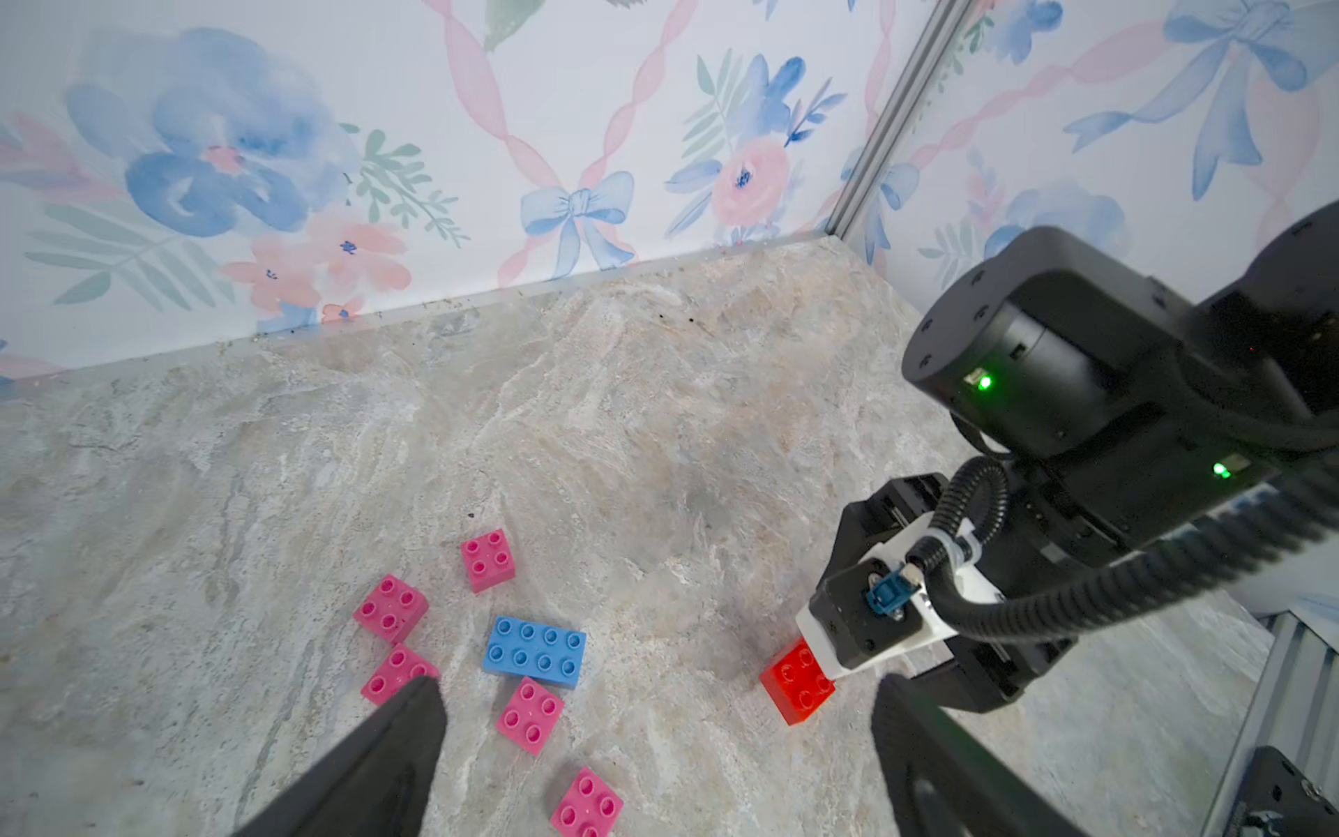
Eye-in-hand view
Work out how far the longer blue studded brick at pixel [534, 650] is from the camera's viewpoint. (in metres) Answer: 0.317
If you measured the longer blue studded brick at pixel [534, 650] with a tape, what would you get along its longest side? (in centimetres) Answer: 6.4
